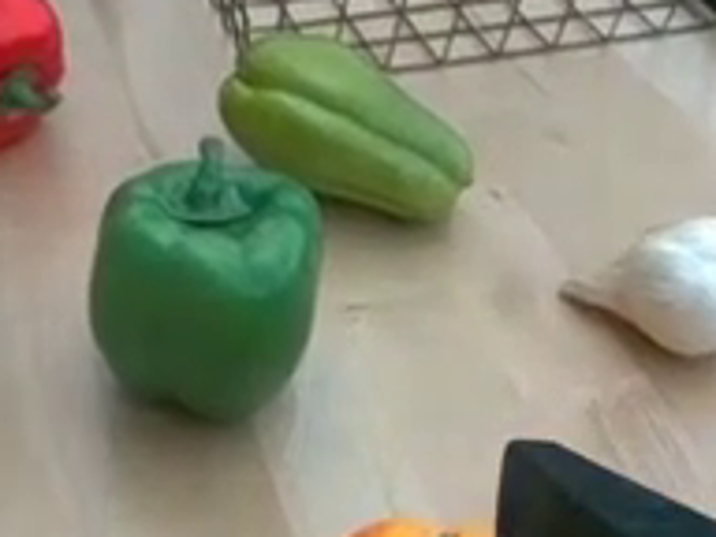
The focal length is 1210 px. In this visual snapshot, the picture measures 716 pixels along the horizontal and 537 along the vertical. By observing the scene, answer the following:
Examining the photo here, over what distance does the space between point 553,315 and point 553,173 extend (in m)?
0.089

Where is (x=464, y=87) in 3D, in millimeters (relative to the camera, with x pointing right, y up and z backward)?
(46, 84, -585)

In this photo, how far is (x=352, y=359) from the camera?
0.444 m

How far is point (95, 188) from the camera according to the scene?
50.4 cm

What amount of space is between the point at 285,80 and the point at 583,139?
0.152m

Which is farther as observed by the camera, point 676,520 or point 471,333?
point 471,333

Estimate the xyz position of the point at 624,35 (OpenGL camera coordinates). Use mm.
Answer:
(126, 114, -628)

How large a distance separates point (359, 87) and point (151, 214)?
0.437 feet

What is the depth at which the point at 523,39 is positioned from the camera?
0.620 metres

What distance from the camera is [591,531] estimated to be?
9.4cm

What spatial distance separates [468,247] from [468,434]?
0.099 m

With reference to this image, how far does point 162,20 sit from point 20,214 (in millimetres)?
167

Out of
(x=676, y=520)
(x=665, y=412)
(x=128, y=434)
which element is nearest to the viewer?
(x=676, y=520)

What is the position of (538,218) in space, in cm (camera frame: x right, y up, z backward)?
(7.0, 2.0, -51.6)

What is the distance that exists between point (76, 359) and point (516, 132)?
234 mm

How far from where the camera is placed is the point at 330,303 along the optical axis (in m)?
0.464

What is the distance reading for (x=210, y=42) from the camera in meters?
0.597

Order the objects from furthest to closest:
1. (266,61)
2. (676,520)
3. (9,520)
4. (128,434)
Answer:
(266,61), (128,434), (9,520), (676,520)

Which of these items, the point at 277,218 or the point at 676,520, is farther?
the point at 277,218

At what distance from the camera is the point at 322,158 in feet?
1.563

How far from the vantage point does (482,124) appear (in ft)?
1.843

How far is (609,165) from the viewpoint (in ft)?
1.795

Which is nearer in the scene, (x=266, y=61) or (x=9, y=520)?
(x=9, y=520)
